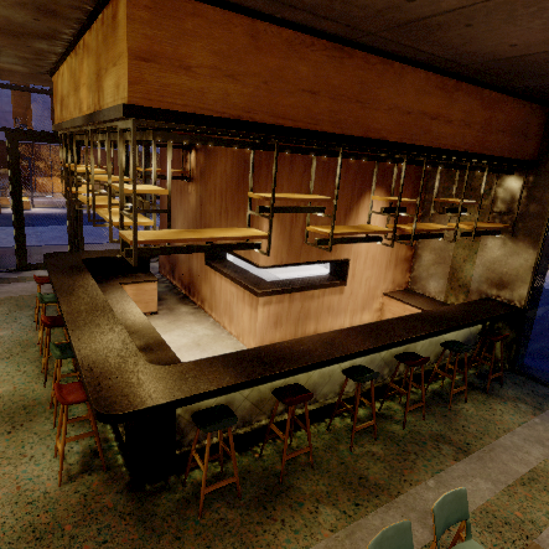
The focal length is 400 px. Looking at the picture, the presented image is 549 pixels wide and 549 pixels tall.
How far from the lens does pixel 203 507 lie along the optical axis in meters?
3.99

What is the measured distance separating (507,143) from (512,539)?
520 cm

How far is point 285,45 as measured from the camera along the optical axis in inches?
143

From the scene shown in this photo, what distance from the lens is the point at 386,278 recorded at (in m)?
8.56

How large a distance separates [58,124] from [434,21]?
19.5ft

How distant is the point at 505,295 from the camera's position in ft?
24.0

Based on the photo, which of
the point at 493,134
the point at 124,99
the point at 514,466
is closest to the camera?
the point at 124,99

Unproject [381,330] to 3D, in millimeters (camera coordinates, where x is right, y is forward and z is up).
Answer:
(1490, 5592, -772)

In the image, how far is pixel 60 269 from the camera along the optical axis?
7043 millimetres

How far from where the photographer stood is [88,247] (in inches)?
536

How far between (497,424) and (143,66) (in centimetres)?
625

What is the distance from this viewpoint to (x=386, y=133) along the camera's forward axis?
4.63 meters

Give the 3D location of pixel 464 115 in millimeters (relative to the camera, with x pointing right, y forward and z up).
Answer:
(2556, 5319, 2146)

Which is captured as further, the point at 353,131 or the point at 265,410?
the point at 265,410

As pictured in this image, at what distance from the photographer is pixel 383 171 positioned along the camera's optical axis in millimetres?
7651

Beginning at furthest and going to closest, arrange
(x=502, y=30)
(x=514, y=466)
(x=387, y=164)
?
(x=387, y=164)
(x=514, y=466)
(x=502, y=30)

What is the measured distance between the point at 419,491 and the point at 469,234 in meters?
4.11

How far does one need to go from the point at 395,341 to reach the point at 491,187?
4028mm

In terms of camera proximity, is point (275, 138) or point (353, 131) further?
point (353, 131)

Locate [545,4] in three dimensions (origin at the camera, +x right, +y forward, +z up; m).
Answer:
(1.95, 2.82, 1.94)

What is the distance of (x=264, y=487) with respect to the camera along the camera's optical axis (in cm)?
429

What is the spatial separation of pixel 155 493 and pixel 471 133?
595 cm

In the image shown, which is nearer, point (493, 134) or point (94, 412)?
point (94, 412)
